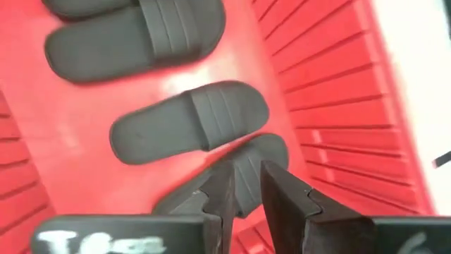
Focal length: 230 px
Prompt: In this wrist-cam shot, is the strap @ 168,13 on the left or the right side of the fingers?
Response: Left.

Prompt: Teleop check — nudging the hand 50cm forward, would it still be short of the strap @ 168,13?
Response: Nope.

